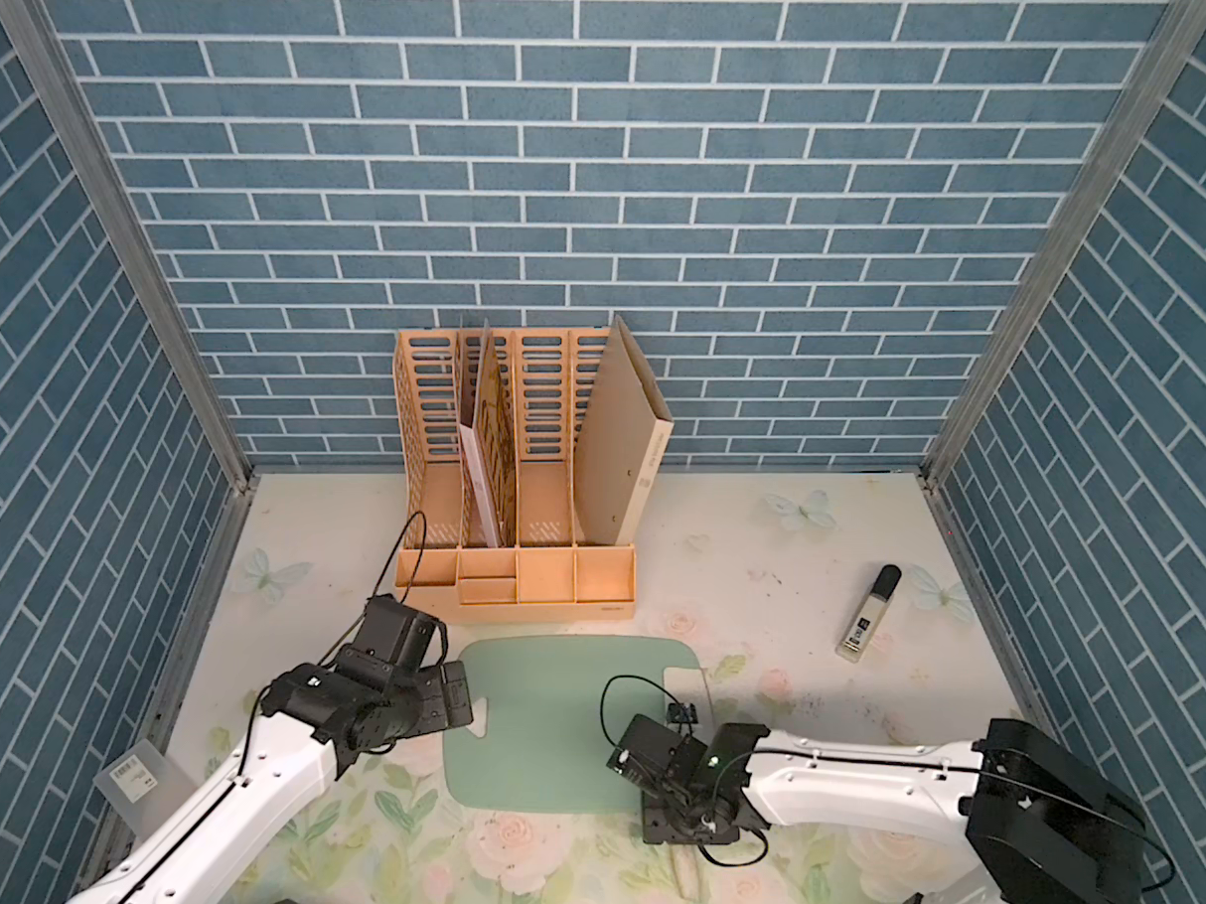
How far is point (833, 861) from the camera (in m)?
0.840
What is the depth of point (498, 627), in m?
1.034
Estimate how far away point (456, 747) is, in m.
0.925
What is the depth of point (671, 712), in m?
0.828
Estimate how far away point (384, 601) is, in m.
0.636
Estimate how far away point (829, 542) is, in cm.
115.5
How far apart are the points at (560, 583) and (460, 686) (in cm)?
32.8
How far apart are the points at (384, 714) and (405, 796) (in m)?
0.342
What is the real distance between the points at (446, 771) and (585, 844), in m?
0.192
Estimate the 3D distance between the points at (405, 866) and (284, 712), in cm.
37.8
